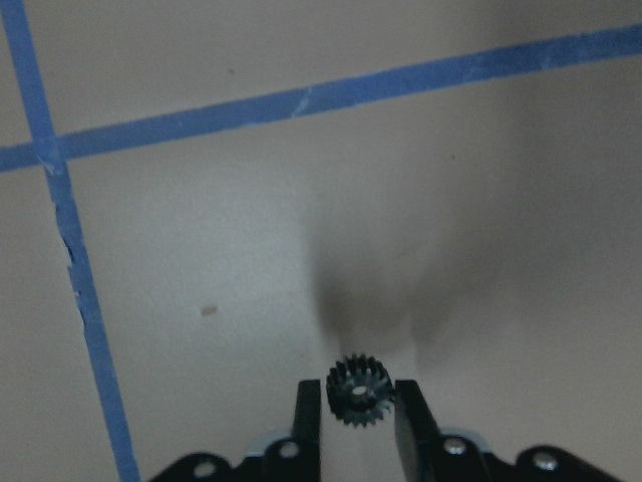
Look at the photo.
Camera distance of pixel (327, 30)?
16.8 centimetres.

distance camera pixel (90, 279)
19.2 centimetres.

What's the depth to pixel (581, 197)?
16.9 centimetres.

